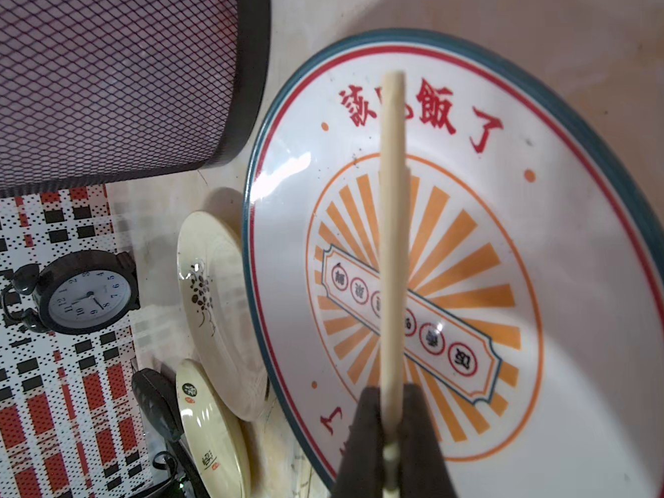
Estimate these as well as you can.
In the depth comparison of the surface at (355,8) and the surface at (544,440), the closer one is the surface at (544,440).
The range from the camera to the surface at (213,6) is 0.167 meters.
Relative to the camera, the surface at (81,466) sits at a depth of 0.750 meters.
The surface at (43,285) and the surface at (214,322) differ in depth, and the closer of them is the surface at (214,322).
